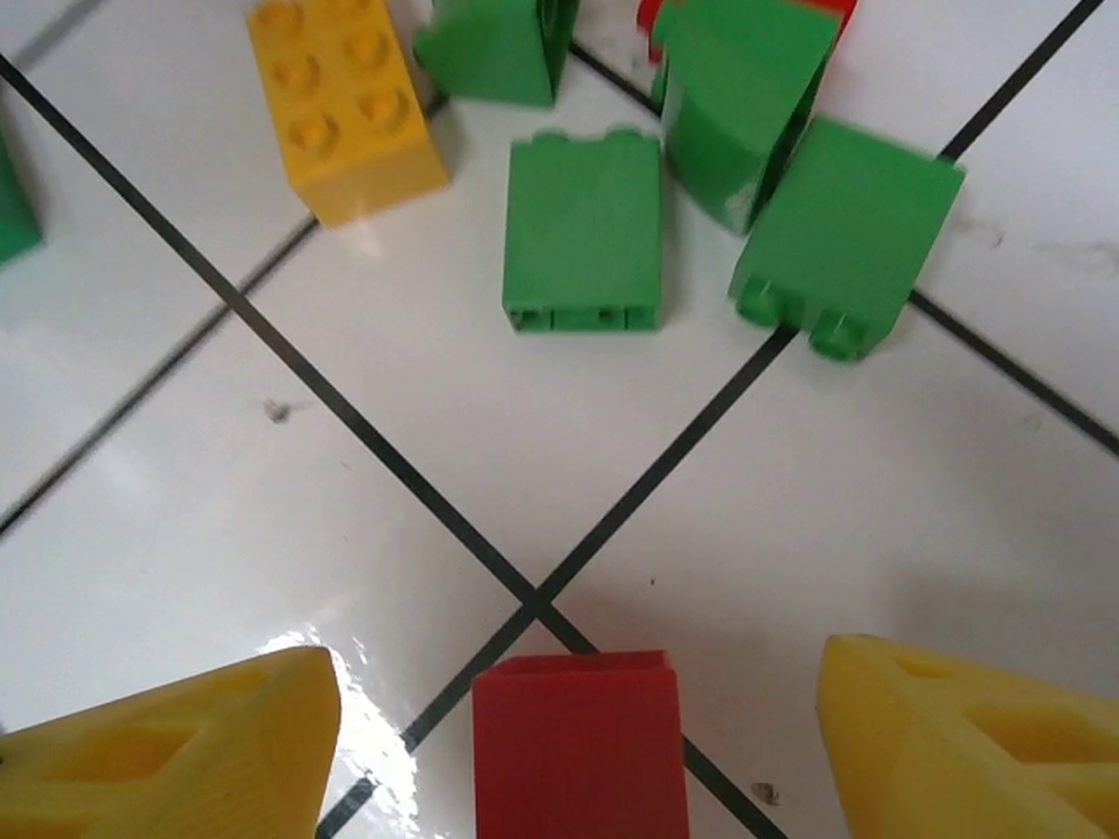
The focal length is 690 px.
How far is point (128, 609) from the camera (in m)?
0.148
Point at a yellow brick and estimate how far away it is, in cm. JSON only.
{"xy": [341, 105], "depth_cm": 14.9}
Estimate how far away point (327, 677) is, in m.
0.090
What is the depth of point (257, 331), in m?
0.159
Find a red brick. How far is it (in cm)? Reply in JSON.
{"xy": [577, 752], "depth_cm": 10.2}
